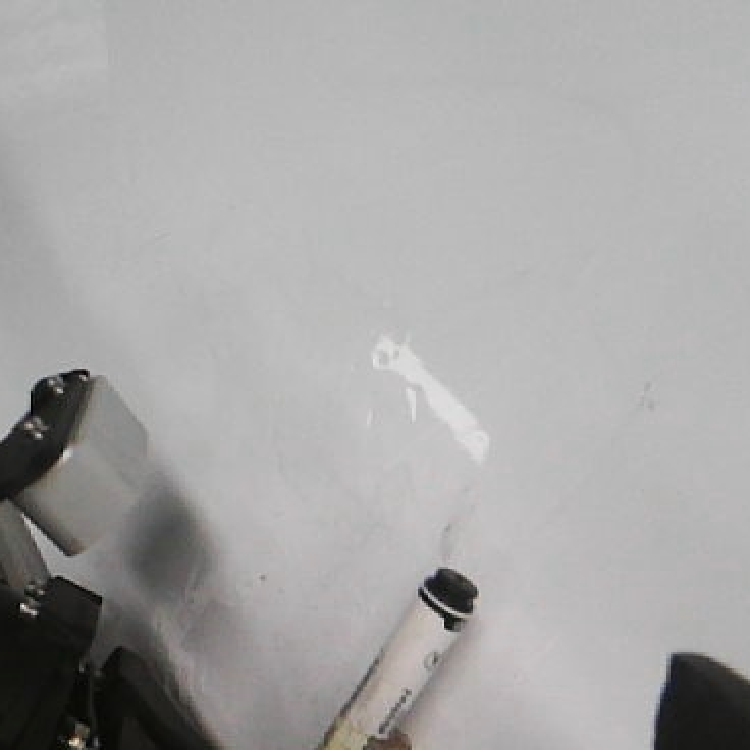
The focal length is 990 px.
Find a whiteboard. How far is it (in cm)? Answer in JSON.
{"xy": [541, 296], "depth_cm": 30.5}
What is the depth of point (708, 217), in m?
0.279
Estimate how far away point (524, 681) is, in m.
0.283
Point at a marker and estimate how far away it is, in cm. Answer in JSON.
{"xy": [433, 622], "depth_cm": 28.0}
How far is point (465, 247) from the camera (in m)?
0.325
